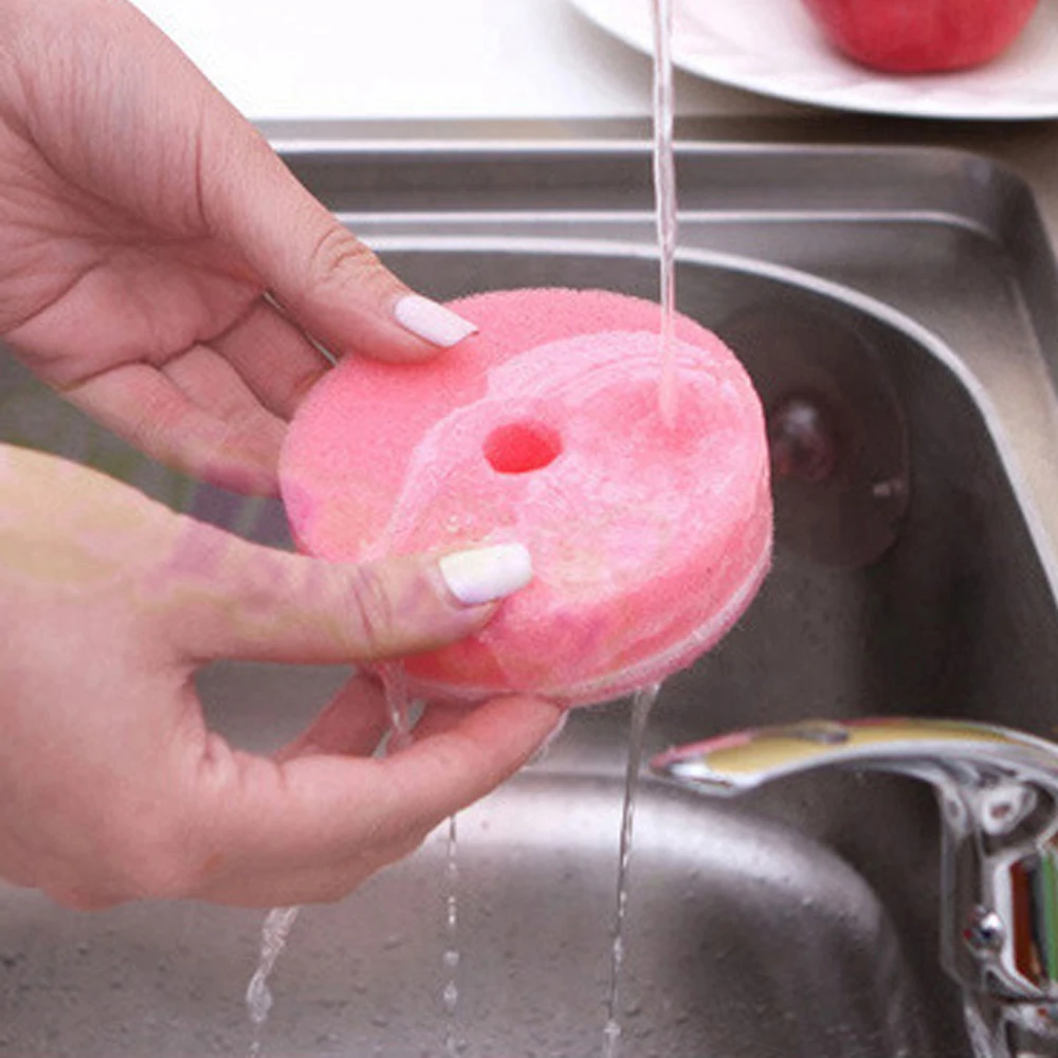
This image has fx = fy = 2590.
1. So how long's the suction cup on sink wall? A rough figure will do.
It measures roughly 6 cm.
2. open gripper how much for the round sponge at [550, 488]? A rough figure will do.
I'd say 9 cm.
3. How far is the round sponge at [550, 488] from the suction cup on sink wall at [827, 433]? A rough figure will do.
Close to 13 cm.
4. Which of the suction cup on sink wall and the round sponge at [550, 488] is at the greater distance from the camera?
My answer is the suction cup on sink wall.
